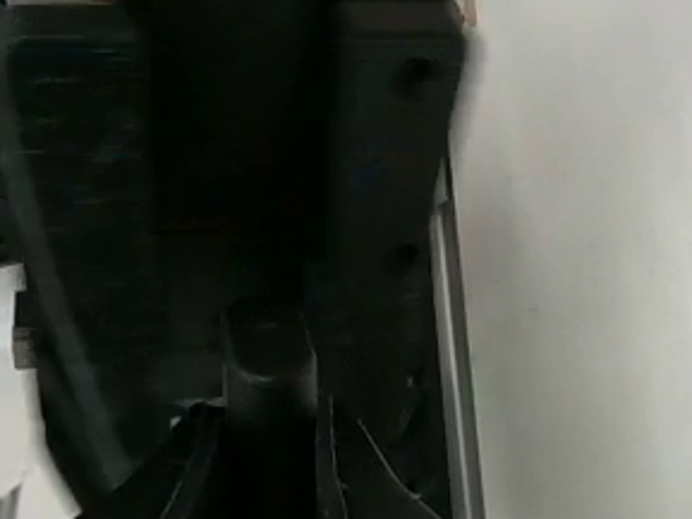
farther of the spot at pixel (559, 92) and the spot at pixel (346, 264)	The spot at pixel (559, 92).
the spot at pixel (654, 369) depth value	38 centimeters.
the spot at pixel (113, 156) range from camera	15 centimeters.
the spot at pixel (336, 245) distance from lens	17 centimeters.
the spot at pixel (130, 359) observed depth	16 centimeters.
